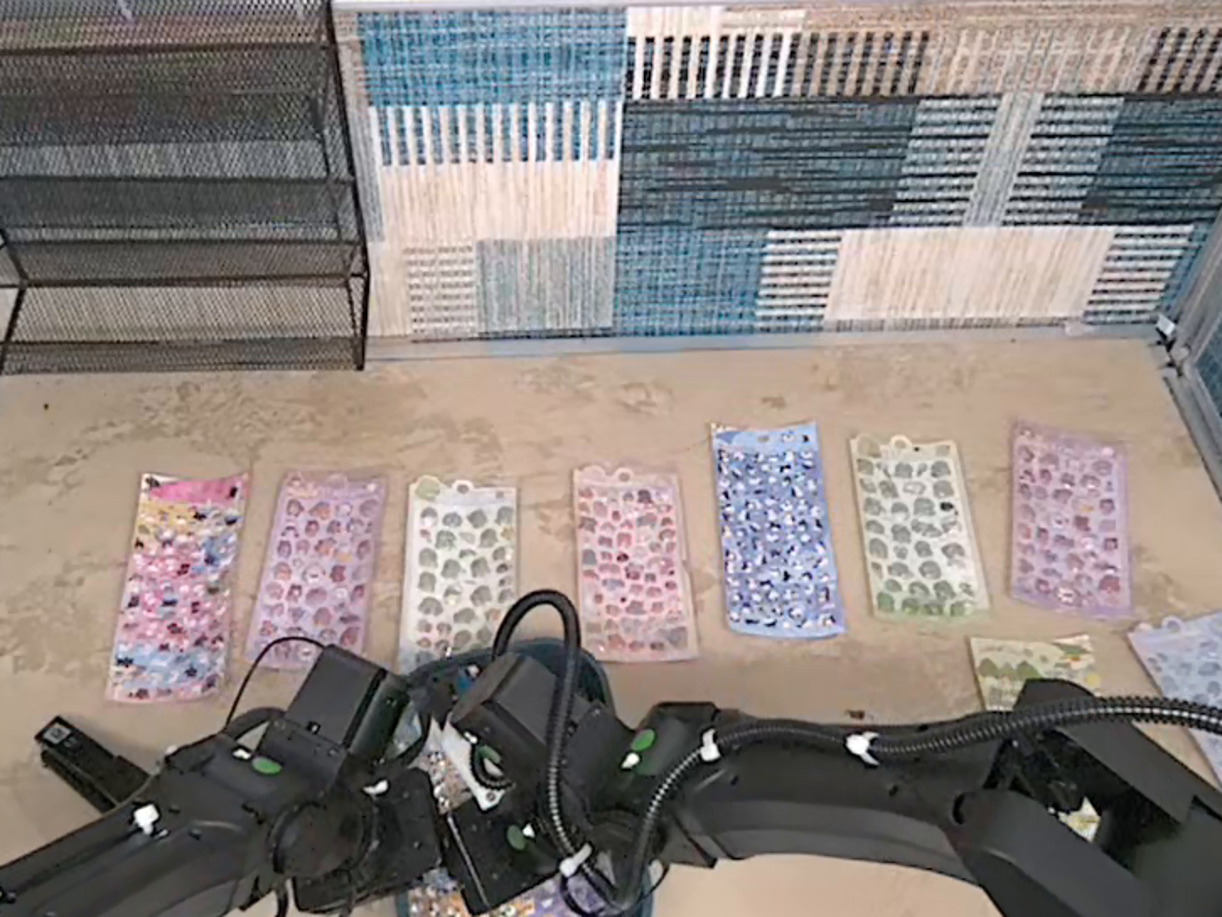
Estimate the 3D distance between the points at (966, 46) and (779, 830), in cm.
71.5
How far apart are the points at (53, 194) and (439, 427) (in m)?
0.40
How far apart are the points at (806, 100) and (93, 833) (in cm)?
82.1
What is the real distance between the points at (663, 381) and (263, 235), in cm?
39.2
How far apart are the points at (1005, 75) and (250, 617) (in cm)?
76.7
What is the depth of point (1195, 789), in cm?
52.7
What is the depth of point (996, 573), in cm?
106.1
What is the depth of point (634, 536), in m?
1.09
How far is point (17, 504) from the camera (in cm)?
112.5
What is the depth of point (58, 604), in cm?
105.1
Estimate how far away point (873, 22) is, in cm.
101.7
